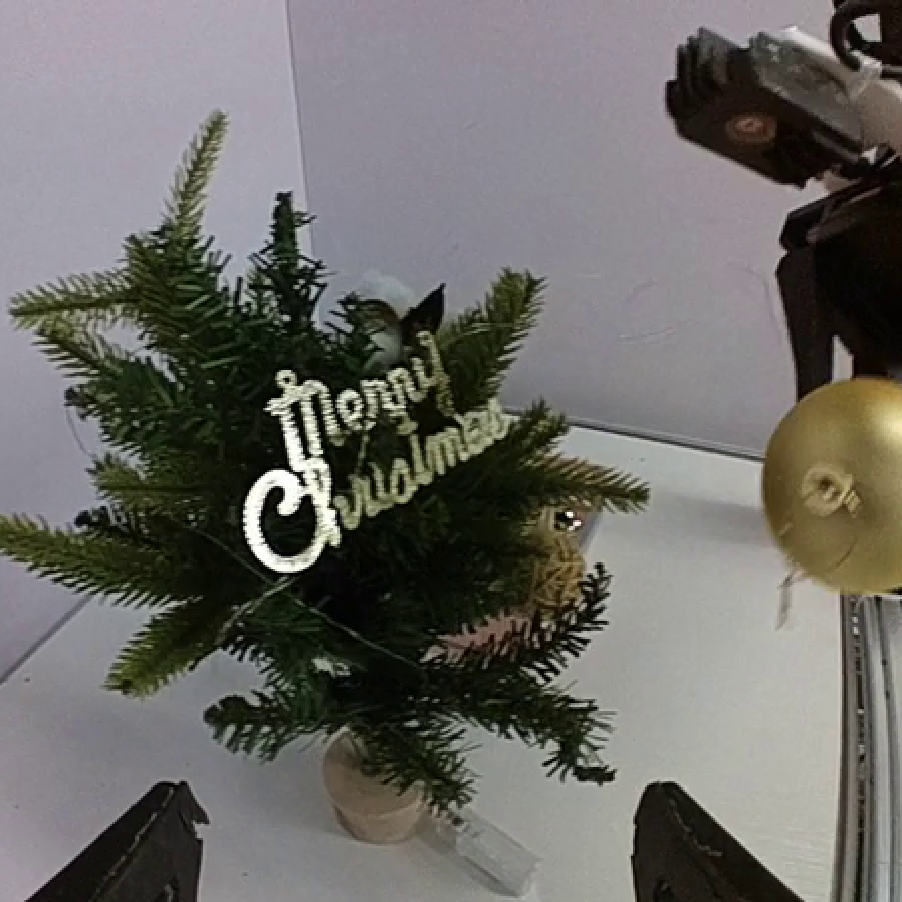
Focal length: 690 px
Operator: Along the image's horizontal, which way should someone push the gold bauble to move it toward the tree, left or right?
Robot: left
Operator: Switching sharp focus from the gold bauble to the tree, should the focus distance move farther or nearer?
Robot: farther
Operator: If a depth cutoff kept only the closer of the gold bauble and the tree, would the gold bauble be cut out?
Robot: no
Operator: Was the camera aimed too far left to have the gold bauble centred?
Robot: yes
